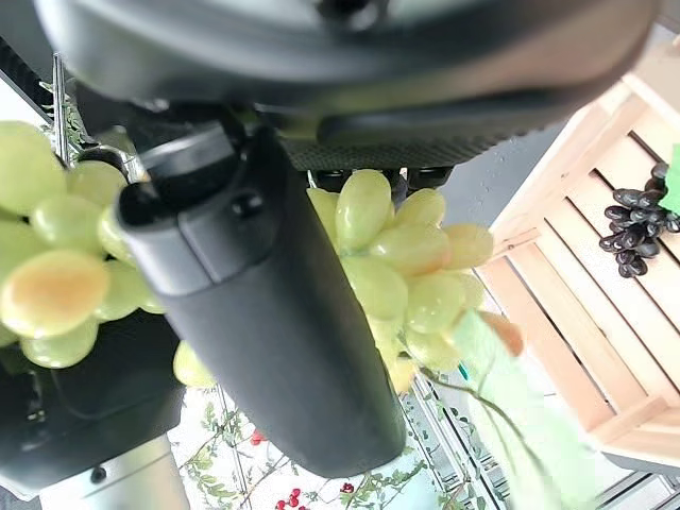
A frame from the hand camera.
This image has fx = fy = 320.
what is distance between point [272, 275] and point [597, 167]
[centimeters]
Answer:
Straight line: 45.8 centimeters.
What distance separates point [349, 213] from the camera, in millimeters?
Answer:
About 103 millimeters from the camera.
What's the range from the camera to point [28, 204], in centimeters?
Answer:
9.1 centimeters.
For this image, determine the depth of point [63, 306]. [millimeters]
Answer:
That's 84 millimeters.
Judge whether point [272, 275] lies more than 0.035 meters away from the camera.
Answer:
yes
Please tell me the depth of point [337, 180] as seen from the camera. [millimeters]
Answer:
Approximately 116 millimeters.
